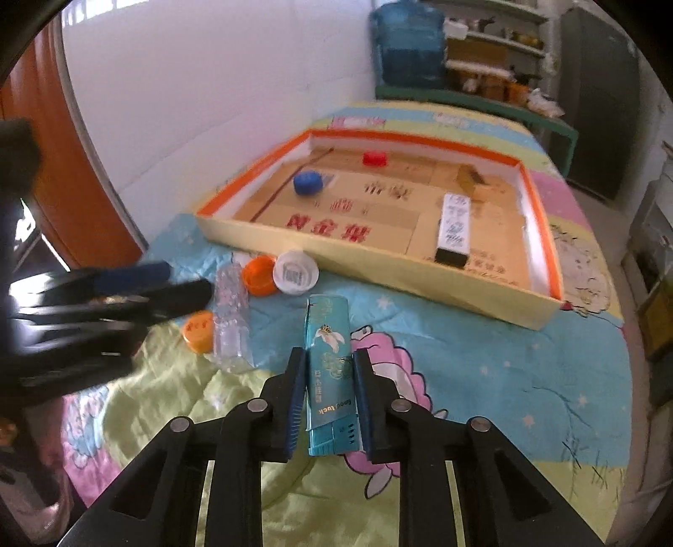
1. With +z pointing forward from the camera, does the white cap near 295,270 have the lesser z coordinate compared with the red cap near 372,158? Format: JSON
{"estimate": "yes"}
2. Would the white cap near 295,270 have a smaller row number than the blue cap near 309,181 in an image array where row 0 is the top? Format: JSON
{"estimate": "no"}
